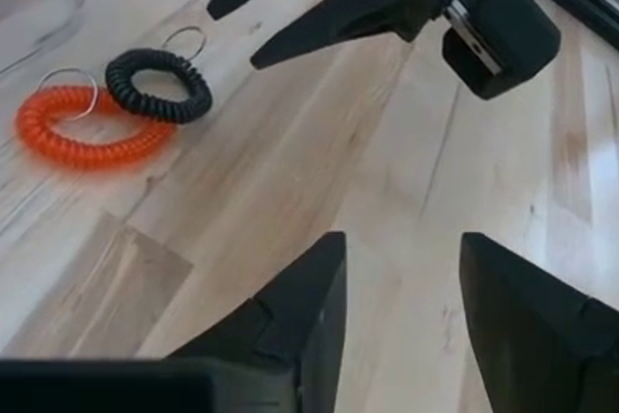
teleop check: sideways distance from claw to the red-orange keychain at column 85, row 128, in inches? 5in left
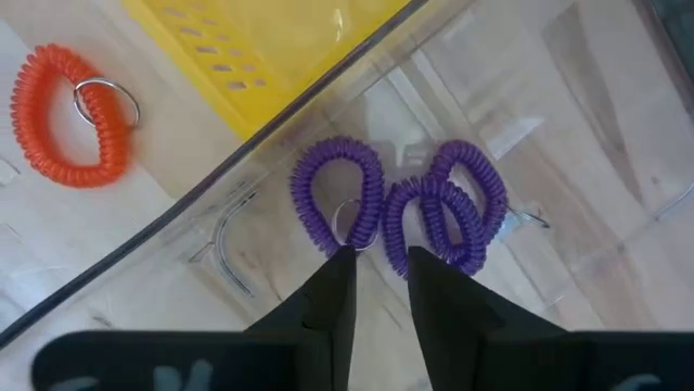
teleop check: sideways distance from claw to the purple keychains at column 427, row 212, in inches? 1in right
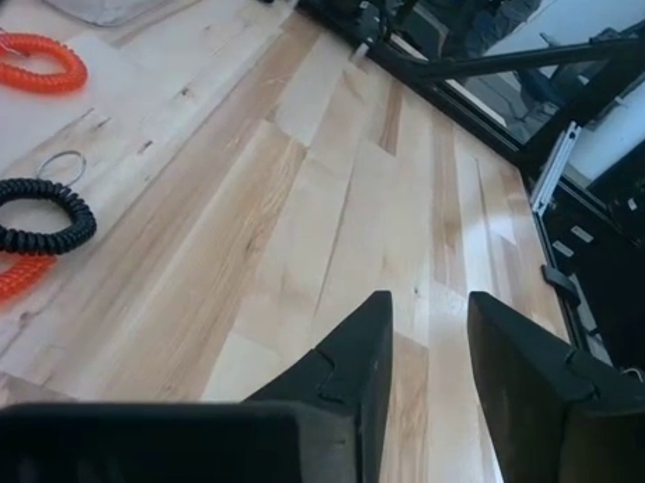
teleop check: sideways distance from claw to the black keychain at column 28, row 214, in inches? 7in left
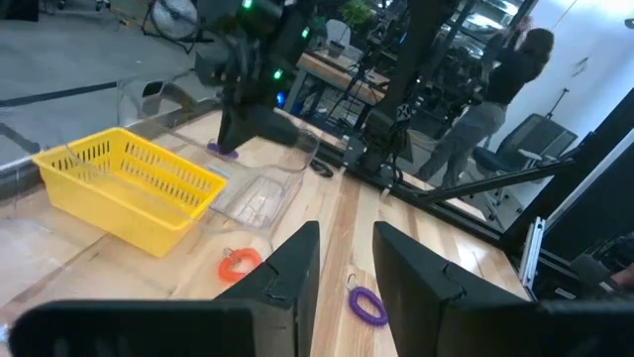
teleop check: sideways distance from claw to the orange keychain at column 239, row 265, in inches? 4in left
